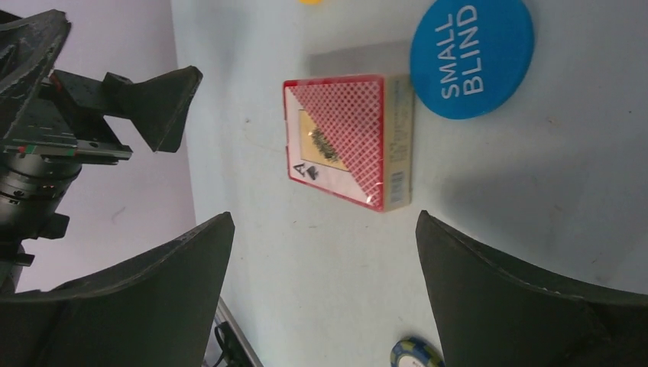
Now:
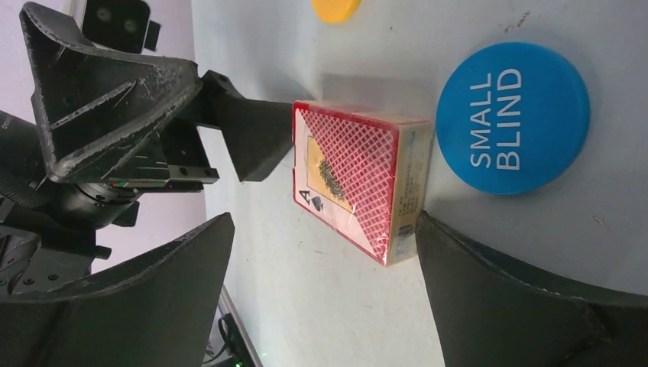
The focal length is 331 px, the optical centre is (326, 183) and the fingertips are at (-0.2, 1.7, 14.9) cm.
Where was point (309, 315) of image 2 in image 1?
[308, 295]
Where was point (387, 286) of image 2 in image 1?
[380, 239]
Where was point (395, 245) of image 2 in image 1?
[390, 192]
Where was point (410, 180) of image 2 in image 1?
[398, 127]
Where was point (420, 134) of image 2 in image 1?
[403, 83]
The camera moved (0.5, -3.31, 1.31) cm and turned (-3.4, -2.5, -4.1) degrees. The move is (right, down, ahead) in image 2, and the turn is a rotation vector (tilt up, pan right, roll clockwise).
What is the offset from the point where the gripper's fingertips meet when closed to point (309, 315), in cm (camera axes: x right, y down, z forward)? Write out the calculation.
Same point in image 1: (308, 295)
Lens distortion: small
Without the rotation = (308, 295) rotated by (3.4, 2.5, 4.1) degrees = (316, 272)
Parallax in y = 272 - 315 = -43 px
Pixels from centre = 272 - 183 = 89 px
Depth = (focal length * move down - pixels from centre * move ahead) / parallax = (331 * (-3.31) - 89 * 1.31) / (-43) = (-1095.61 - 116.59) / (-43) = -1212.2 / (-43) = 28.2 cm
Right of the camera = (x - centre x) * depth / focal length = (309 - 326) * 28.2 / 331 = -1.4 cm
Down from the camera = (y - centre y) * depth / focal length = (315 - 183) * 28.2 / 331 = 11.2 cm
Offset = (right, down, depth) - fingertips = (-1.4, 11.2, 28.2) - (-0.2, 1.7, 14.9) = (-1.2, 9.5, 13.3) cm
Would closing now pinch that exact spot? no
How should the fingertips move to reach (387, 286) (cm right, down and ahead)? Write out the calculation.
Same point in image 1: (380, 239)
Lens distortion: small
Without the rotation = (380, 239) rotated by (3.4, 2.5, 4.1) degrees = (391, 224)
Parallax in y = 224 - 286 = -62 px
Pixels from centre = 224 - 183 = 41 px
Depth = (focal length * move down - pixels from centre * move ahead) / parallax = (331 * (-3.31) - 41 * 1.31) / (-62) = (-1095.61 - 53.71) / (-62) = -1149.32 / (-62) = 18.5 cm
Right of the camera = (x - centre x) * depth / focal length = (387 - 326) * 18.5 / 331 = 3.4 cm
Down from the camera = (y - centre y) * depth / focal length = (286 - 183) * 18.5 / 331 = 5.8 cm
Offset = (right, down, depth) - fingertips = (3.4, 5.8, 18.5) - (-0.2, 1.7, 14.9) = (3.6, 4.1, 3.6) cm
Would closing now pinch that exact spot? no
